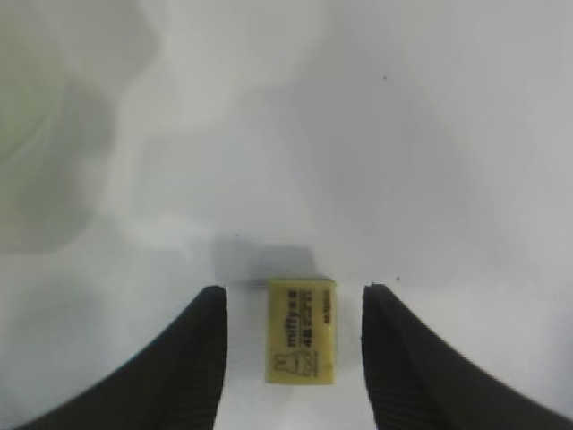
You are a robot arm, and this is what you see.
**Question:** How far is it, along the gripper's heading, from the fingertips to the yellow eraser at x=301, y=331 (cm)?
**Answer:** 1.3 cm.

